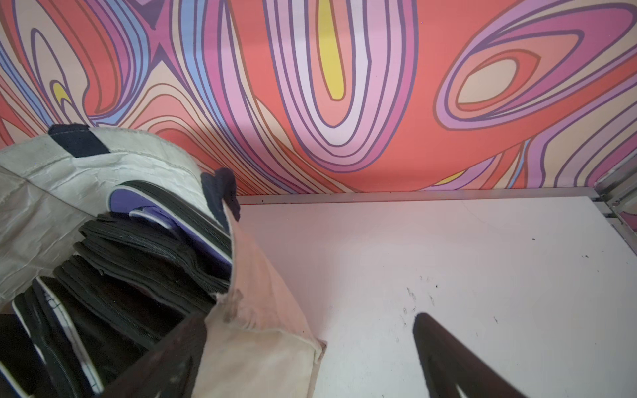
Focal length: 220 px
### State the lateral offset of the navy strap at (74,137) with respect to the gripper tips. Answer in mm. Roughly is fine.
Just about 227 mm left.

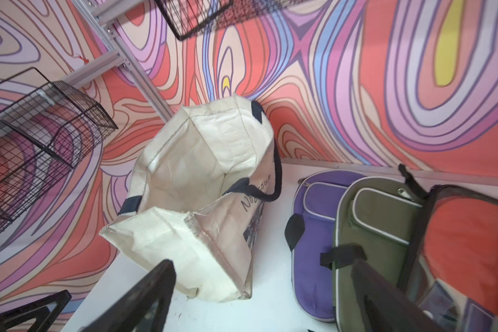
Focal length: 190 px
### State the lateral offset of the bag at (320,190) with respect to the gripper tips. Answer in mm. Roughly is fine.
Just about 133 mm right.

